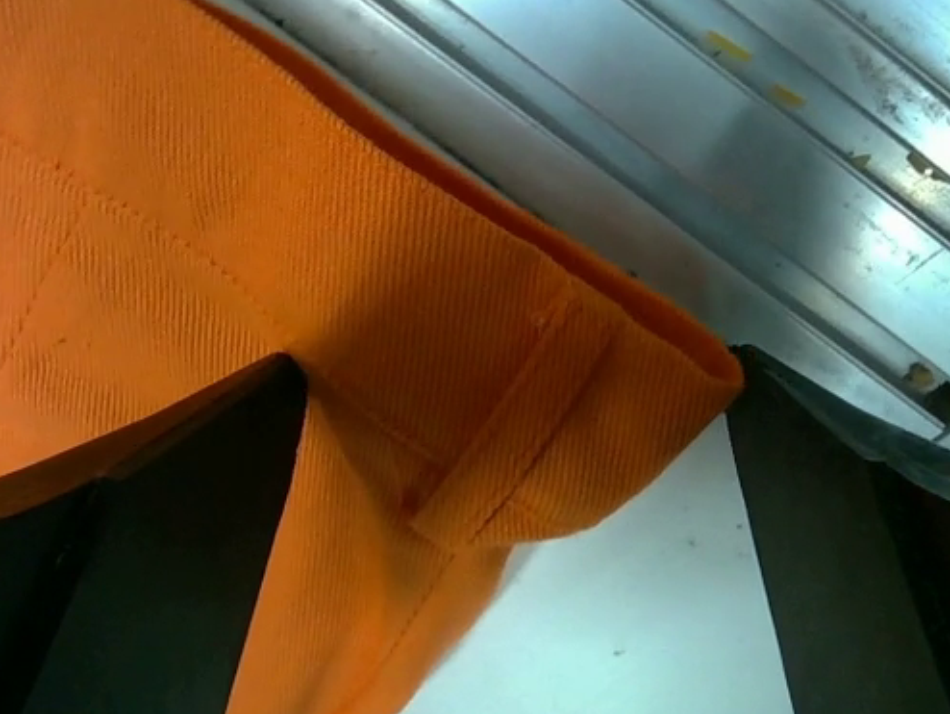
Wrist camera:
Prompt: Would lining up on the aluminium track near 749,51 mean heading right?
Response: Yes

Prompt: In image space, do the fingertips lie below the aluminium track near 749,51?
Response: Yes

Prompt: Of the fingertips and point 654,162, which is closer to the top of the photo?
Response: Point 654,162

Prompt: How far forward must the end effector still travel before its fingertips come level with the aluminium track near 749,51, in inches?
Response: 1.2 in

